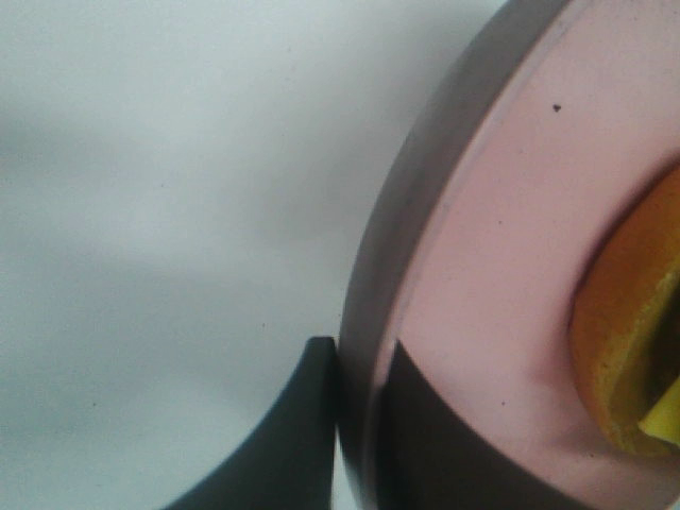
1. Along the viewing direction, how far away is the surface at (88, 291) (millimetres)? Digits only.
180
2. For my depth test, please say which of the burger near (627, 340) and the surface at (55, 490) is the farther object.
surface at (55, 490)
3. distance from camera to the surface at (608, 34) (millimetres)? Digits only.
109
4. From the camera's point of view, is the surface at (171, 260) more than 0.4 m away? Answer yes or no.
no
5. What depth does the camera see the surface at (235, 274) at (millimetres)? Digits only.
207
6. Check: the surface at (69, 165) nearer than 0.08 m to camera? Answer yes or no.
no
